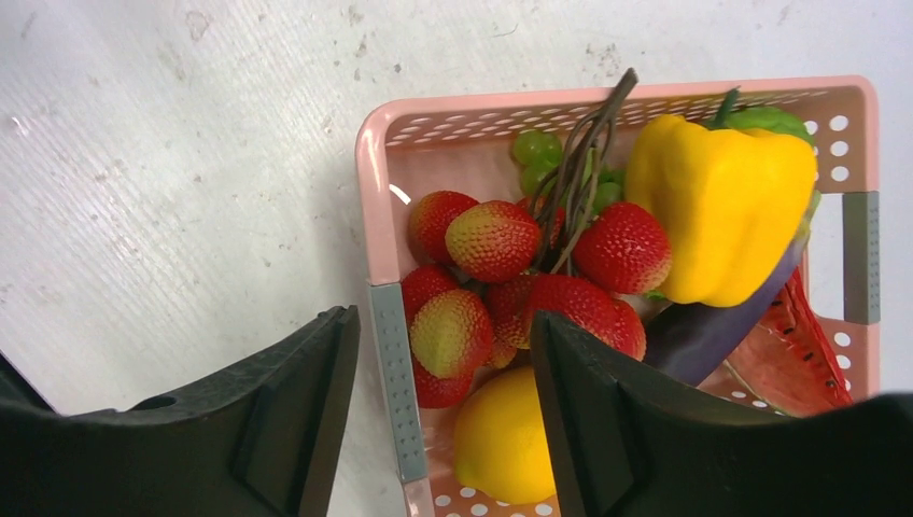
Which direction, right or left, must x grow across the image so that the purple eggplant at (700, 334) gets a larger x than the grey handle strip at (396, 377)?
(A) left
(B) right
B
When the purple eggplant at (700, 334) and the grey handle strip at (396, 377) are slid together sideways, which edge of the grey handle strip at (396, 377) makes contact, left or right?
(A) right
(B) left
A
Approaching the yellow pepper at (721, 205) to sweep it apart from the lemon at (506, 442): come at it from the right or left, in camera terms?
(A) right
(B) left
B
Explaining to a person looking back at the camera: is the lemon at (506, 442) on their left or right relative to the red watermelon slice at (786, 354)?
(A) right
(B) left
A
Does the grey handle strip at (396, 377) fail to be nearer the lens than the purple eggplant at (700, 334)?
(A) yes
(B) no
B
